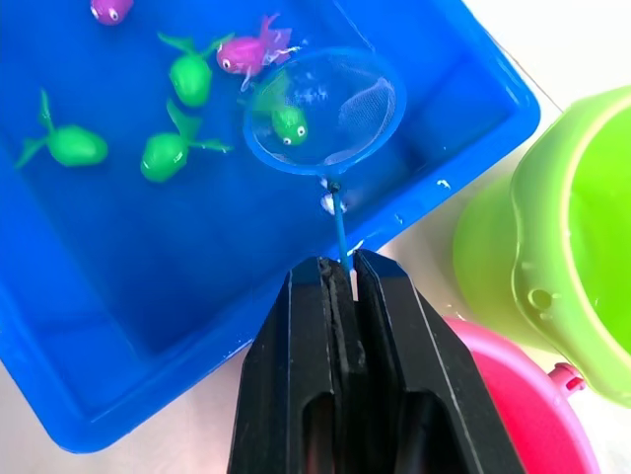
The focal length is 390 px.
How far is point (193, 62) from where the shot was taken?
0.194 m

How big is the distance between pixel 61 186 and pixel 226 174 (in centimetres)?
8.0

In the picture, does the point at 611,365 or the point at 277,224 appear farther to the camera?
the point at 277,224

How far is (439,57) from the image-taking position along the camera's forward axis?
16.8 cm

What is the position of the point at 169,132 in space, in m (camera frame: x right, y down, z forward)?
(-0.075, -0.051, 0.197)

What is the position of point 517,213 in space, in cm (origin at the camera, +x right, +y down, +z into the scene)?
(7.0, -0.7, 13.5)

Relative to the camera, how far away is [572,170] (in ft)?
0.405

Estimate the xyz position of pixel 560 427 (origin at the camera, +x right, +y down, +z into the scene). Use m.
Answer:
(0.086, 0.068, 0.135)

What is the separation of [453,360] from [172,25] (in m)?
0.220

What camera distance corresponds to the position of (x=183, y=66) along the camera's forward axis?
0.630 ft

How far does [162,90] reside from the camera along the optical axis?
0.201 meters

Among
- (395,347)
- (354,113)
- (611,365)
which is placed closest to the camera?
(395,347)

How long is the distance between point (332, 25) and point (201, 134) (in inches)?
3.71

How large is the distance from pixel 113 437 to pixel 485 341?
124 mm

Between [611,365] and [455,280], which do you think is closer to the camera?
[611,365]

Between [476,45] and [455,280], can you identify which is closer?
[476,45]

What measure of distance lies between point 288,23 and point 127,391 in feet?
0.630

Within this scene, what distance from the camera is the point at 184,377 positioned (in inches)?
4.72

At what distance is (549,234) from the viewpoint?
123 mm

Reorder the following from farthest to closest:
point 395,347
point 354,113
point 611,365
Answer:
point 354,113
point 611,365
point 395,347

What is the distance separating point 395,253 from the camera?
20.3 centimetres

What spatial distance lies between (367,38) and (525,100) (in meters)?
0.096

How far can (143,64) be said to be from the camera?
0.202m
